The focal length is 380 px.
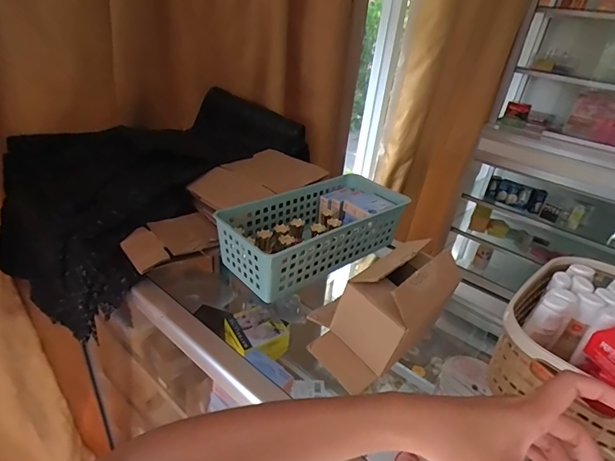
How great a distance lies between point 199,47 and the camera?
0.734 metres

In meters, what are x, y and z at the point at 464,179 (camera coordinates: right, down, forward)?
(0.726, -0.235, 1.773)

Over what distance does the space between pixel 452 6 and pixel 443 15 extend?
0.030 meters

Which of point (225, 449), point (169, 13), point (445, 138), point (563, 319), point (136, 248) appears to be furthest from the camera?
point (445, 138)

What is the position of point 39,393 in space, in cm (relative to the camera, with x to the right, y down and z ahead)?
(-53.5, 32.6, 76.9)

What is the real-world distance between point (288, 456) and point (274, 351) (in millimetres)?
390

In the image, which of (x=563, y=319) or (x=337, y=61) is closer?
(x=563, y=319)

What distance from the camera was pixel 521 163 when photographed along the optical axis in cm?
168.3

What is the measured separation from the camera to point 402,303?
1.246ft

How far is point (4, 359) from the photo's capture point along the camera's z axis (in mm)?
692

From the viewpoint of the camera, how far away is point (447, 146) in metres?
1.502

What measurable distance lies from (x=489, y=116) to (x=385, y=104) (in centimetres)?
63.9

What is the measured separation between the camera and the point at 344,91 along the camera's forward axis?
87.8 centimetres

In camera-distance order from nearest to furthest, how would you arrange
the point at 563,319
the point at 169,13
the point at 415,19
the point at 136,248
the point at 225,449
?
the point at 225,449 → the point at 563,319 → the point at 136,248 → the point at 169,13 → the point at 415,19

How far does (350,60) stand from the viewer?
0.840 m

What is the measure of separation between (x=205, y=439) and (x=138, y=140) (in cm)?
54.5

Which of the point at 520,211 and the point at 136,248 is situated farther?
the point at 520,211

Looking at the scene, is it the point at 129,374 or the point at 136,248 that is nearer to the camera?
the point at 136,248

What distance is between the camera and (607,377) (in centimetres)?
37.2

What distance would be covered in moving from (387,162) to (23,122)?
99.5 centimetres

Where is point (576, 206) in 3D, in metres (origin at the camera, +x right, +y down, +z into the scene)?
(1.078, -0.095, 1.543)

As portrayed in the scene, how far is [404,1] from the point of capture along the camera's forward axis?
1194mm

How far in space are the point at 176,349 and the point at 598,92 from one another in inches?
77.22
